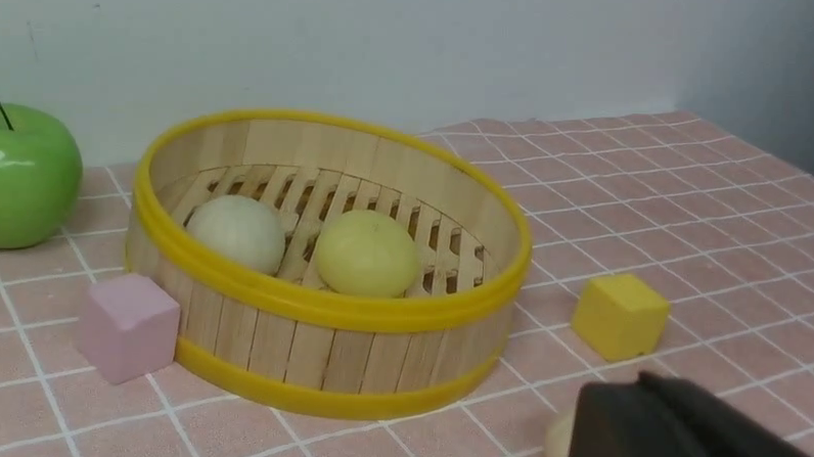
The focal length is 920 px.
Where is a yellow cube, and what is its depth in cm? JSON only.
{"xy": [620, 318], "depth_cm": 51.7}
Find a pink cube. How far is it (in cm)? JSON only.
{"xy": [129, 323], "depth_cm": 41.7}
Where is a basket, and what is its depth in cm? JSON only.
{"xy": [324, 354], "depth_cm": 42.1}
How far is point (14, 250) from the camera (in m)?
0.505
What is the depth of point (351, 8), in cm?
67.7
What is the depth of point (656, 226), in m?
0.718
